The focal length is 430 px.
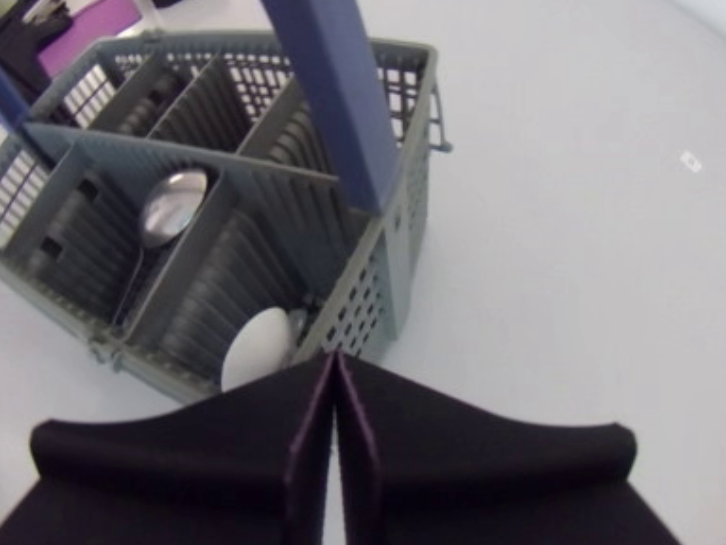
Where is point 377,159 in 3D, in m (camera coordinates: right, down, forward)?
(0.004, -0.033, 0.125)

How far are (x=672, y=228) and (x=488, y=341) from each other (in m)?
0.153

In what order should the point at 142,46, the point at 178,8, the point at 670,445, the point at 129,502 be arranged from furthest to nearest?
the point at 178,8 > the point at 142,46 > the point at 670,445 > the point at 129,502

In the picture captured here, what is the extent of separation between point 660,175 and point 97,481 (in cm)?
33.5

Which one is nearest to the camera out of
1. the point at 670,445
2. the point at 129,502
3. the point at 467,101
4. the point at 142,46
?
the point at 129,502

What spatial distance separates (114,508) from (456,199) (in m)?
0.247

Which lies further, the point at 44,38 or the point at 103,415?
the point at 44,38

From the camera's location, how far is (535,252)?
9.31 inches

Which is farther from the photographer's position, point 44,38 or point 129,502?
point 44,38

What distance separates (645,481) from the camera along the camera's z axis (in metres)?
0.170

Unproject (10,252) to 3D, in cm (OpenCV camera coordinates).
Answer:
(-18.1, -0.7, 16.7)

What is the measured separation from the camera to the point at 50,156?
0.658ft

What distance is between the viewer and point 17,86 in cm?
18.2

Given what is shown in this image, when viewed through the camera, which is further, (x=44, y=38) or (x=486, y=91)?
(x=44, y=38)

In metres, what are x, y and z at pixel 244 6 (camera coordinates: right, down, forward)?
(-0.133, -0.305, 0.414)

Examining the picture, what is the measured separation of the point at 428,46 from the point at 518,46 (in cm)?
21.4

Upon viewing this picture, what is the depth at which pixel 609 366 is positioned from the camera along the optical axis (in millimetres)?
201

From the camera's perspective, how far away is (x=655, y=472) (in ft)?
0.559

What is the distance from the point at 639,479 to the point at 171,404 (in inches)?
10.24

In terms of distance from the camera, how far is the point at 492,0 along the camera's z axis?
1.187 ft

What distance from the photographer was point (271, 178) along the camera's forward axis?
0.159 metres

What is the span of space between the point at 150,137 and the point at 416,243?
0.147 m

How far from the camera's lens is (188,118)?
19.8cm
